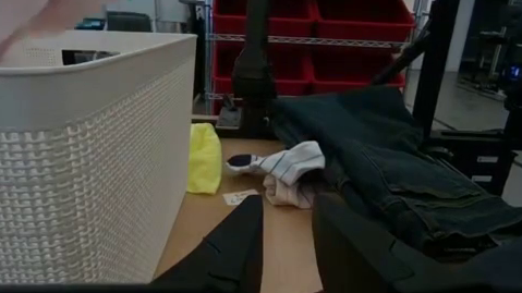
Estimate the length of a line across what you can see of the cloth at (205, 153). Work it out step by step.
Real span ≈ 11.7 cm
Endpoints: (204, 193), (207, 123)
Apparent span = √((207 - 204)² + (193 - 123)²) = 70 px
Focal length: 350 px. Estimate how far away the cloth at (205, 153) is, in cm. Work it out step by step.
Distance from the camera = focal length · real span / apparent span = 350 · 11.7 / 70 = 58.5 cm
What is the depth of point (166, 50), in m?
0.270
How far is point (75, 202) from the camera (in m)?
0.181
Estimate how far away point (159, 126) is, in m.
0.305
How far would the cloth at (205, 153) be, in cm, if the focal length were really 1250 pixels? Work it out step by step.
Distance from the camera = focal length · real span / apparent span = 1250 · 11.7 / 70 = 208.9 cm
